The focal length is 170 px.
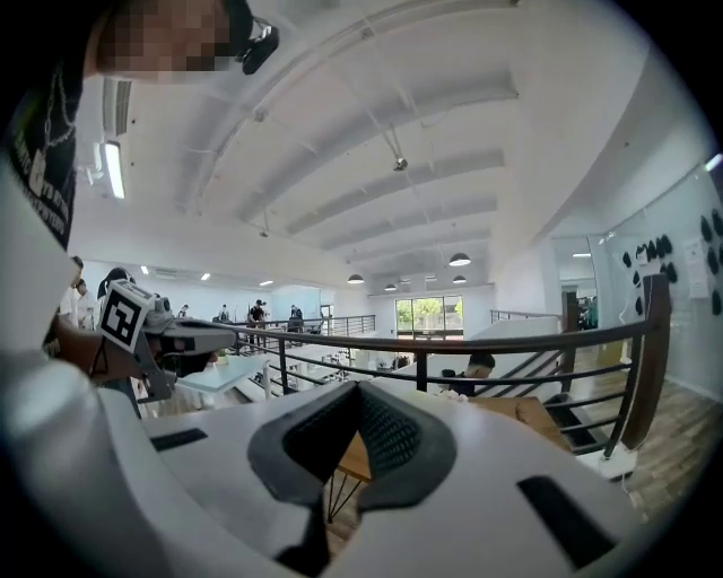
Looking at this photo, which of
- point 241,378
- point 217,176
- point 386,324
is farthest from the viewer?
point 386,324

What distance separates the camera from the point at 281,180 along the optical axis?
272.5 cm

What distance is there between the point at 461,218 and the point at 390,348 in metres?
4.586

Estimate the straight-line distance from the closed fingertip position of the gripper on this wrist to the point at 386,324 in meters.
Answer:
6.952

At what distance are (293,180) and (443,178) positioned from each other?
2904 millimetres

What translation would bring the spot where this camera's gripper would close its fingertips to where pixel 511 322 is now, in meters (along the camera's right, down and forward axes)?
(1.903, 0.312, 1.622)

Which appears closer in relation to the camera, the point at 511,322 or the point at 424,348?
the point at 424,348

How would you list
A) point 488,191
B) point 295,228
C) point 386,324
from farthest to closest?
point 386,324
point 295,228
point 488,191

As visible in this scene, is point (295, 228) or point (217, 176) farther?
point (295, 228)

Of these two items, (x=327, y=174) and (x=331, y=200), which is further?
(x=331, y=200)

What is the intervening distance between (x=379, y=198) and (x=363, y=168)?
78.9cm

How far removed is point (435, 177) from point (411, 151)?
74.4 centimetres

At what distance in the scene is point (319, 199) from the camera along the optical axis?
364.1 cm

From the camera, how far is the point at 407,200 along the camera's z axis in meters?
3.748

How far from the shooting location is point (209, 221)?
10.718 ft

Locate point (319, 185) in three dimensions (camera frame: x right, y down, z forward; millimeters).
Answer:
(-868, -2251, 3164)

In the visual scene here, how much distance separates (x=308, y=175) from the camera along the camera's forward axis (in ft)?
8.329

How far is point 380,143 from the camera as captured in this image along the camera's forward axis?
221.2 centimetres

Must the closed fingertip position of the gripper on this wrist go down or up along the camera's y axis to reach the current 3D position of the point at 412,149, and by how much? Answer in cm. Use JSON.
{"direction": "up", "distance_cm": 245.8}

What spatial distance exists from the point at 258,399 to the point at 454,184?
16.846 feet

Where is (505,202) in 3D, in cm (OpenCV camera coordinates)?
(313.4, -197.0, 277.9)

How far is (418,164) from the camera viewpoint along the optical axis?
2.632m

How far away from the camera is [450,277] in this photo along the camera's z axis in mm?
6201

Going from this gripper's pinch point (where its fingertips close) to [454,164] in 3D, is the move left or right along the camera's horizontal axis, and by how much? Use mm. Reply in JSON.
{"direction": "right", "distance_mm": 1771}

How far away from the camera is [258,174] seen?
2.465 m

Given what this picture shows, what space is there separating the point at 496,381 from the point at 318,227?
5.237 meters

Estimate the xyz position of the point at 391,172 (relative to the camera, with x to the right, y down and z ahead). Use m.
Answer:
(0.598, -2.372, 2.897)
